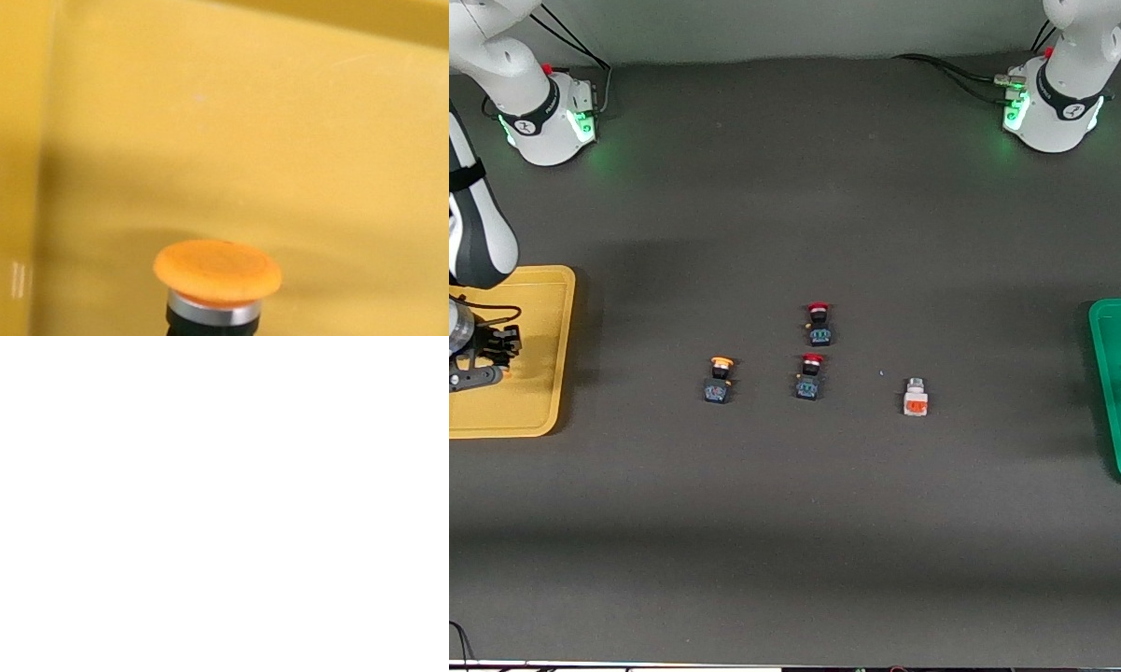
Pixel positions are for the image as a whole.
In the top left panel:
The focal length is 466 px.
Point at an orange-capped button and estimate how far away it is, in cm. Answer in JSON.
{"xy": [216, 271], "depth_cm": 13.9}
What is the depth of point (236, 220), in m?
0.194
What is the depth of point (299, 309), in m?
0.206
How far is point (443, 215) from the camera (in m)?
0.197
